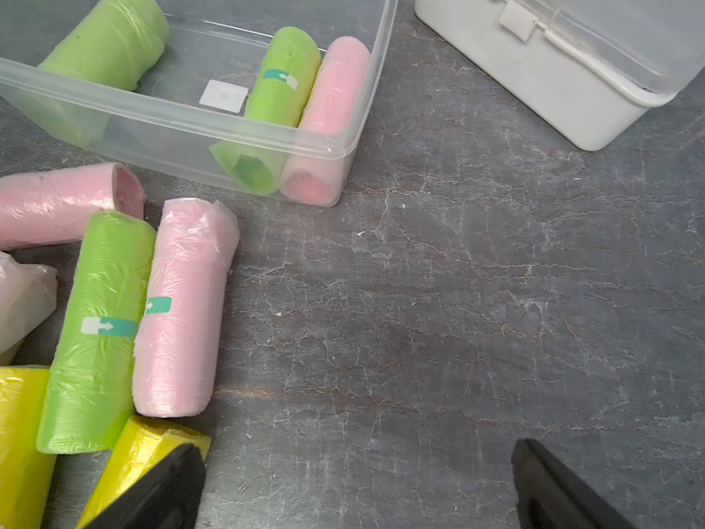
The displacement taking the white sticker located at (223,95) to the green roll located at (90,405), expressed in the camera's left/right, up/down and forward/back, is 2.9 centimetres to the left, 24.1 centimetres down and 12.8 centimetres back.
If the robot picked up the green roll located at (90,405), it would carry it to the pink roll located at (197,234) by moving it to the right in the frame.
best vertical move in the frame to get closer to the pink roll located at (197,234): up
